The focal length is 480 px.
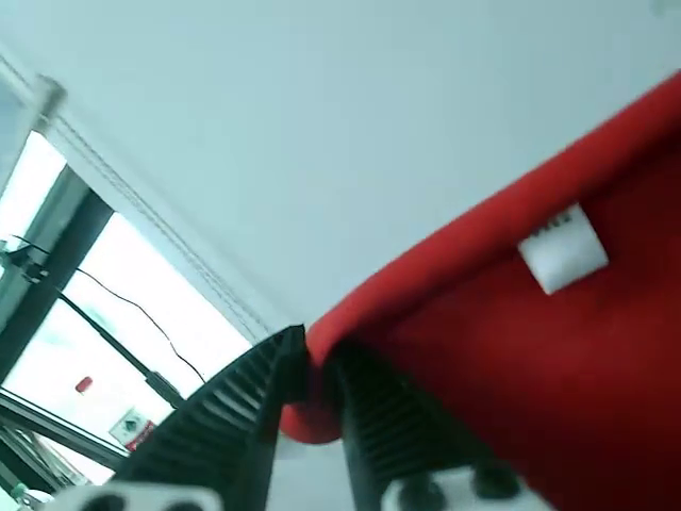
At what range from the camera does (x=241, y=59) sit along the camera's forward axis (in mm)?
663

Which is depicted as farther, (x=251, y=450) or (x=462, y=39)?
(x=462, y=39)

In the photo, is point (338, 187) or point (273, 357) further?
point (338, 187)

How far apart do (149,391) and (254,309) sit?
698 millimetres

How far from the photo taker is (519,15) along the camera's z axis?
0.514 meters

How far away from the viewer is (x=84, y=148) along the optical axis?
32.54 inches

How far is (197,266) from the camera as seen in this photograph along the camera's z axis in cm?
85.0

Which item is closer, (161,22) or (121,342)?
(161,22)

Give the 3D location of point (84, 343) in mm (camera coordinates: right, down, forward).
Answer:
(-708, 241, 1348)

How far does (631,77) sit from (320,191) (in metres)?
0.399

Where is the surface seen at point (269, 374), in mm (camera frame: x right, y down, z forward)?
(-16, 27, 111)

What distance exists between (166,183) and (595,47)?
637 mm

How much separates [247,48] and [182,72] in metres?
0.117

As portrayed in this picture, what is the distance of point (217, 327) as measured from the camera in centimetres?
122.2

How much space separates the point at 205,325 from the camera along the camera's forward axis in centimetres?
123.2

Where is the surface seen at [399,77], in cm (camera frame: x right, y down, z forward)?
(7.7, -22.3, 59.8)

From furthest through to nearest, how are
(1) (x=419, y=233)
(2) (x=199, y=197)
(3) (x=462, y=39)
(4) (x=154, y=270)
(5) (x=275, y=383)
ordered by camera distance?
(4) (x=154, y=270), (2) (x=199, y=197), (1) (x=419, y=233), (3) (x=462, y=39), (5) (x=275, y=383)

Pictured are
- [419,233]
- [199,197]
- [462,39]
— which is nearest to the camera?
[462,39]

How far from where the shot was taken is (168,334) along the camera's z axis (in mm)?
1278

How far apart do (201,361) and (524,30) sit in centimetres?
108.2

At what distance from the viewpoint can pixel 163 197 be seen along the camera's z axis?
81.6 centimetres

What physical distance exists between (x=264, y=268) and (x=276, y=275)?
2.3cm

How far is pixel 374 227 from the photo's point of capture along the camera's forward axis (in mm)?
700
